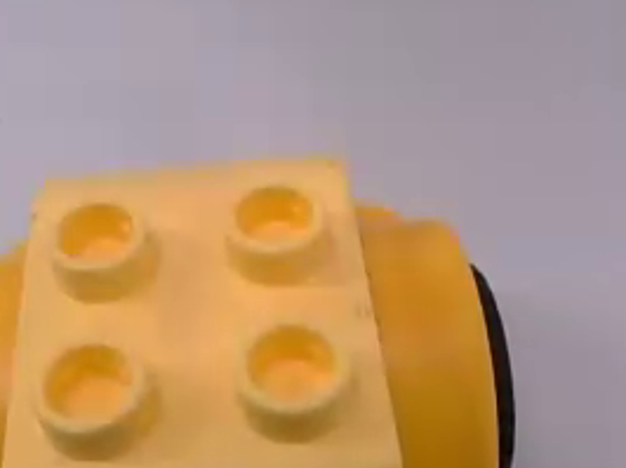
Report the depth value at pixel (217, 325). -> Roughly 7.7 cm
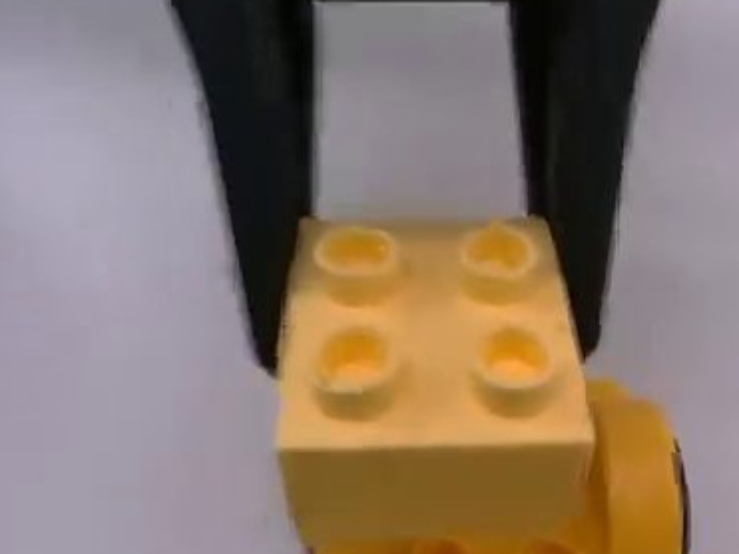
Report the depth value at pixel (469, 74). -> Roughly 27.7 cm
